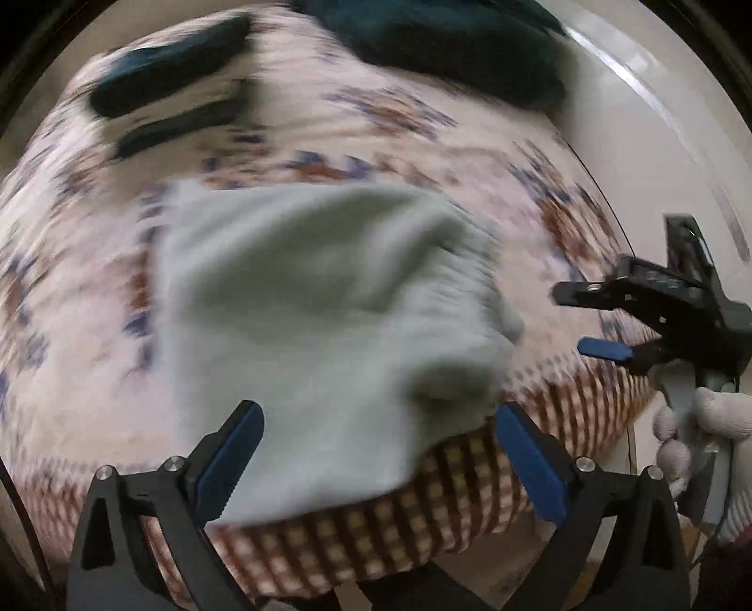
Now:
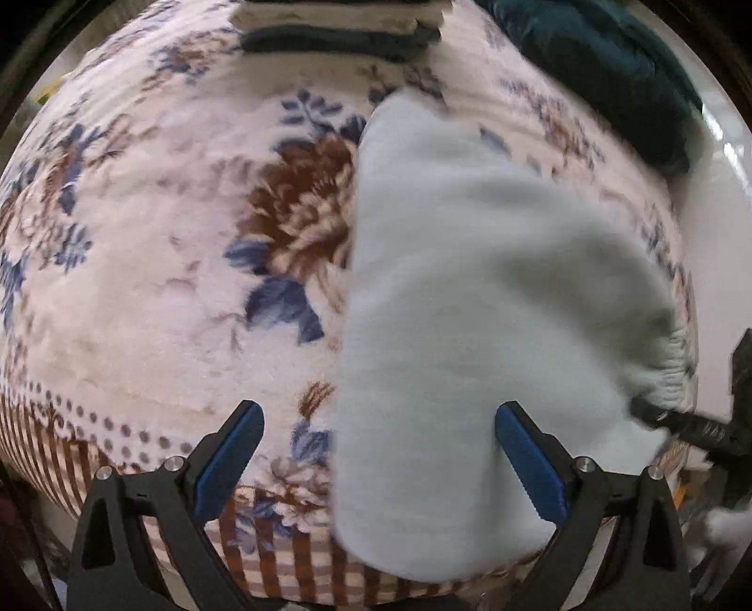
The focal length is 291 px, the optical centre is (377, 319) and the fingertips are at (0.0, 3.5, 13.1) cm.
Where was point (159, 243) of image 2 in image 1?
[85, 333]
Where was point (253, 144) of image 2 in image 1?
[126, 242]
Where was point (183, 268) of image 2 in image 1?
[101, 346]
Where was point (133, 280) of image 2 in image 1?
[76, 363]
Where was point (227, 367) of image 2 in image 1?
[139, 406]
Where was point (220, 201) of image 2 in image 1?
[114, 292]
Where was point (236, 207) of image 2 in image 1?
[124, 293]
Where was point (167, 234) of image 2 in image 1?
[89, 325]
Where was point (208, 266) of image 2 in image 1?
[115, 340]
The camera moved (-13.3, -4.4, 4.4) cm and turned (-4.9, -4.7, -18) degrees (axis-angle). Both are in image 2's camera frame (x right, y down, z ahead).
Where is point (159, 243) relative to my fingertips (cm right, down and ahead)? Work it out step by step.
In image 1: (85, 333)
Lens distortion: too large to triangulate
Depth ~ 19.9 cm
Right of the camera ~ -19.5 cm
Down from the camera ~ -6.9 cm
Offset = (right, down, depth) - fingertips = (-19.5, -6.9, 19.9) - (0.0, 3.5, 13.1) = (-19.5, -10.4, 6.8) cm
Is that point where the fingertips would close? no
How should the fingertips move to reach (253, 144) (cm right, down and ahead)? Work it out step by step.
In image 1: (126, 242)
Lens distortion: too large to triangulate
Depth ~ 23.2 cm
Right of the camera ~ -12.4 cm
Down from the camera ~ -17.5 cm
Offset = (right, down, depth) - fingertips = (-12.4, -17.5, 23.2) - (0.0, 3.5, 13.1) = (-12.4, -21.0, 10.1) cm
Is that point where the fingertips would close? no
